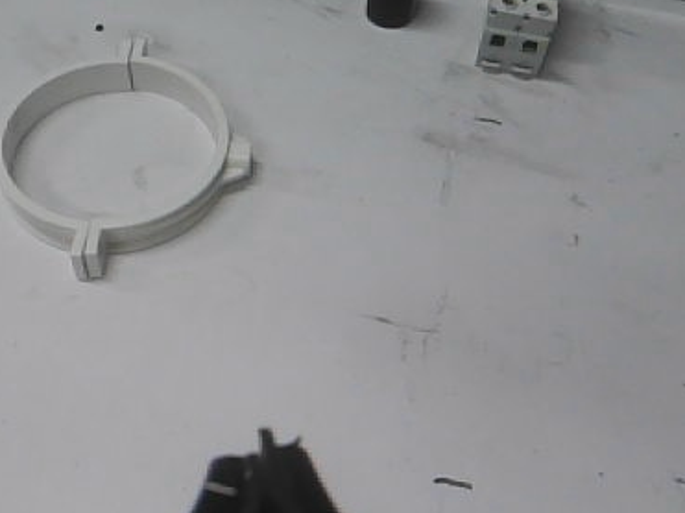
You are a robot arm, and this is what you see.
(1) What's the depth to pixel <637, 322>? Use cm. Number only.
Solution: 44.5
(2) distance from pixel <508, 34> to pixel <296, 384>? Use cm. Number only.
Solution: 23.7
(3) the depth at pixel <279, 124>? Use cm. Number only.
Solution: 50.4
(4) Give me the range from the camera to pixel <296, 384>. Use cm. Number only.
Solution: 40.9
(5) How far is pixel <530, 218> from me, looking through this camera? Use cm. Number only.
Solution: 47.7
